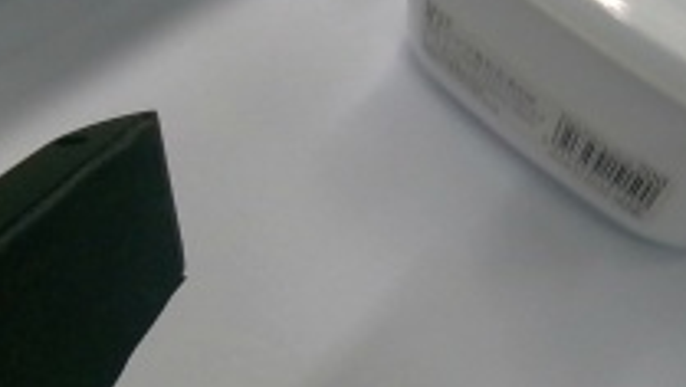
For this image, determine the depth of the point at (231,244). Roughly 6.6 inches
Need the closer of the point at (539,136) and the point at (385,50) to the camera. The point at (539,136)
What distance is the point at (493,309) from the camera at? Roughly 6.2 inches
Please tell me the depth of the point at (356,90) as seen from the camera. Roughly 7.4 inches
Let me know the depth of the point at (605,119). Roughly 5.5 inches
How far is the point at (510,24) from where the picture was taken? Roughly 5.6 inches
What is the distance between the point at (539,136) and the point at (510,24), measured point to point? Roughly 1.2 inches
